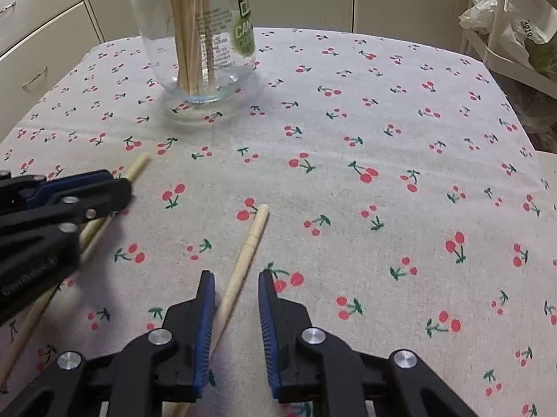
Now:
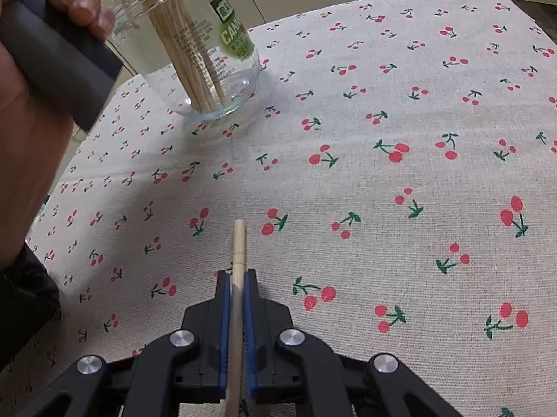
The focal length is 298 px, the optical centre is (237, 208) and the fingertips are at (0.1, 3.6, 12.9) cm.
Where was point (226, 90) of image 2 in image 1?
[216, 79]
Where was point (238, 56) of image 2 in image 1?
[242, 52]
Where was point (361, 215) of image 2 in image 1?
[331, 219]
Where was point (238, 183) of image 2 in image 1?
[216, 168]
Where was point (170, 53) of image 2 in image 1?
[177, 29]
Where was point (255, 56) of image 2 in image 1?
[253, 56]
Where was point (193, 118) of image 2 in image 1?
[175, 96]
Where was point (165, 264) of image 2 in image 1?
[132, 230]
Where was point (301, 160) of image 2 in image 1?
[281, 161]
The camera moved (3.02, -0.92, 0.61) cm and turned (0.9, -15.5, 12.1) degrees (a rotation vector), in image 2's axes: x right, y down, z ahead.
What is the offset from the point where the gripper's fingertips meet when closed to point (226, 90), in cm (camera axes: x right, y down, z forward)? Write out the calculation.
In image 1: (216, 79)
Lens distortion: small
Corrected for the turn = (216, 79) rotated by (-0.9, 15.5, -12.1) degrees = (270, 83)
Disparity in x = 270 - 226 = 44 px
Pixels from centre = 270 - 237 = 33 px
Depth = (focal length · move right - pixels from centre · move ahead) / disparity = (298 · 3.02 - 33 · 0.61) / 44 = (899.96 - 20.13) / 44 = 879.83 / 44 = 20.0 cm
Right of the camera ≈ -0.8 cm
Down from the camera ≈ -8.4 cm
Offset = (right, down, depth) - fingertips = (-0.8, -8.4, 20.0) - (0.1, 3.6, 12.9) = (-0.9, -12.0, 7.1) cm
Would closing now pinch that exact spot? no
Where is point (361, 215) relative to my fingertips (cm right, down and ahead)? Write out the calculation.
In image 1: (331, 219)
Lens distortion: small
Corrected for the turn = (331, 219) rotated by (-0.9, 15.5, -12.1) degrees = (431, 193)
Disparity in x = 431 - 361 = 70 px
Pixels from centre = 431 - 237 = 194 px
Depth = (focal length · move right - pixels from centre · move ahead) / disparity = (298 · 3.02 - 194 · 0.61) / 70 = (899.96 - 118.34) / 70 = 781.62 / 70 = 11.2 cm
Right of the camera ≈ 5.0 cm
Down from the camera ≈ 0.3 cm
Offset = (right, down, depth) - fingertips = (5.0, 0.3, 11.2) - (0.1, 3.6, 12.9) = (4.9, -3.3, -1.7) cm
Would closing now pinch that exact spot? no
